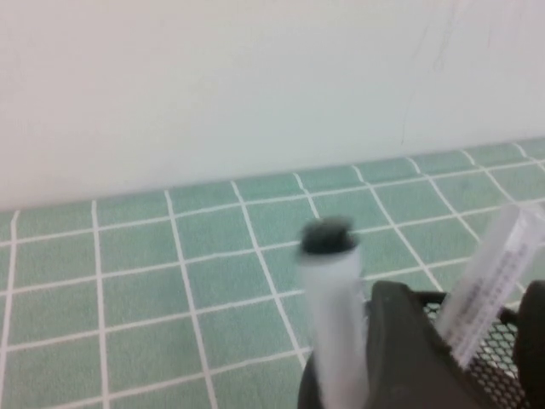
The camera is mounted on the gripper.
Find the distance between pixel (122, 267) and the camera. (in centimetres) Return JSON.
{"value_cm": 30.7}
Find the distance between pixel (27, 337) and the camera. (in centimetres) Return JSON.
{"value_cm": 26.5}
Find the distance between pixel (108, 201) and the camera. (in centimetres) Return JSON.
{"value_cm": 35.5}
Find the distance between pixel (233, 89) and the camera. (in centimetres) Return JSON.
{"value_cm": 34.9}
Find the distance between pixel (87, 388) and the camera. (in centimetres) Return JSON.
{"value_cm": 24.4}
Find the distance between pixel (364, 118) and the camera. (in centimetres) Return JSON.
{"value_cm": 39.6}
